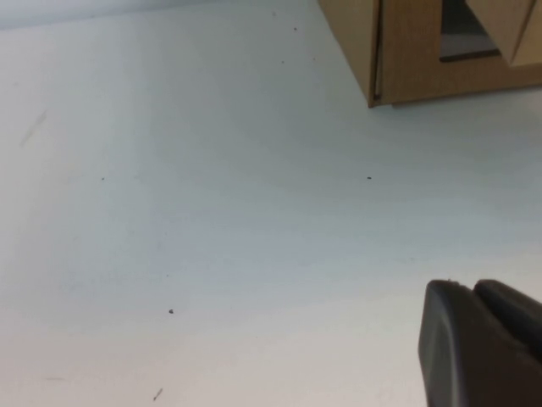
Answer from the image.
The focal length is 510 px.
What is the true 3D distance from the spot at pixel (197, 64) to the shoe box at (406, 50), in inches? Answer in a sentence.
Taking depth into account, the spot at pixel (197, 64) and the shoe box at (406, 50) are 9.8in apart.

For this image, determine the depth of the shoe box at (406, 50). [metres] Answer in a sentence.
The estimated depth of the shoe box at (406, 50) from the camera is 0.427m.

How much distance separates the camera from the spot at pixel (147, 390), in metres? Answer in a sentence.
The camera sees the spot at pixel (147, 390) at a depth of 0.277m.

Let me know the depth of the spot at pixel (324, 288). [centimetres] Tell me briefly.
The spot at pixel (324, 288) is at a depth of 31.5cm.

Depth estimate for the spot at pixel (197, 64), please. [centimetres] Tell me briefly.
The spot at pixel (197, 64) sits 58.1cm from the camera.

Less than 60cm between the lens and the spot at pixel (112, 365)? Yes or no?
yes

